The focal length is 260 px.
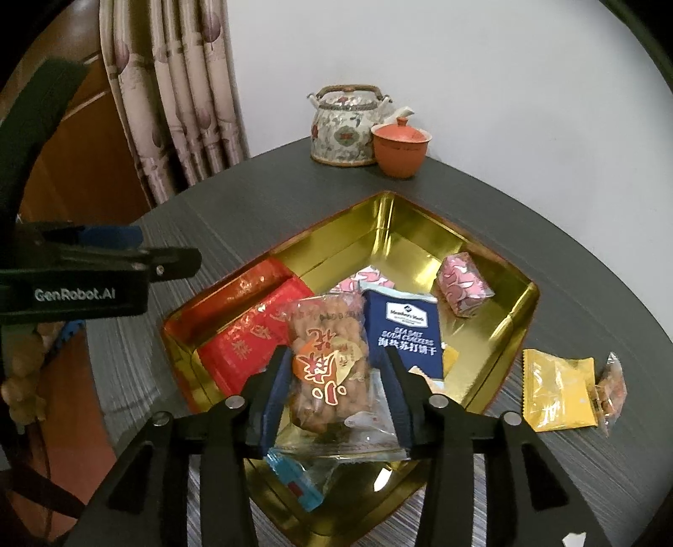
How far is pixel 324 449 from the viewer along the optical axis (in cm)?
10.6

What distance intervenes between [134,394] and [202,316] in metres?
0.104

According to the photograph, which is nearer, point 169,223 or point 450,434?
point 450,434

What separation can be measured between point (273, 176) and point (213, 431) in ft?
1.259

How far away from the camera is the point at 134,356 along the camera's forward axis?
18.4cm

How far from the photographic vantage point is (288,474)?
111 mm

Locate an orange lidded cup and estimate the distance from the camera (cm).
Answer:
[400, 147], 30.7 cm

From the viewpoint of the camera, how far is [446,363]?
0.173 meters

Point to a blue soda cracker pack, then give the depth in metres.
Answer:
(406, 328), 0.158 metres

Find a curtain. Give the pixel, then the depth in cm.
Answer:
(177, 93), 55.9 cm

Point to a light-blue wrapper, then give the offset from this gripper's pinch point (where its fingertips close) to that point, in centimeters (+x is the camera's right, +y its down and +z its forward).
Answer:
(295, 476), offset (-2.2, 6.3, -1.9)

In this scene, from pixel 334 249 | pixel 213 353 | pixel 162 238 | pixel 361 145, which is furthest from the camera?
pixel 361 145

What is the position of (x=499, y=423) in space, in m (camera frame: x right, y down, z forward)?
(0.054, 0.045, 0.064)

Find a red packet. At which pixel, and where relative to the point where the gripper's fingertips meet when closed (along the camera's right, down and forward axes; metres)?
(253,337), offset (-0.062, 0.000, 0.054)

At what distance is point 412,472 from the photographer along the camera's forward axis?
0.129m

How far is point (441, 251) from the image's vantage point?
9.20 inches

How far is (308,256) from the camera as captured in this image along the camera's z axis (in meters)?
0.224

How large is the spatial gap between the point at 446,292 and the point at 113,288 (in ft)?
0.737

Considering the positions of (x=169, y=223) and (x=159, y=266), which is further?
(x=169, y=223)

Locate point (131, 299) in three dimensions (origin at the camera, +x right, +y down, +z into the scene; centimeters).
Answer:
(-7.8, 0.5, 7.7)

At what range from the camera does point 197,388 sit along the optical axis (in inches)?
5.94

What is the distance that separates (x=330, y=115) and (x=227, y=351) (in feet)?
1.164

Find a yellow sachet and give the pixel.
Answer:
(555,391)
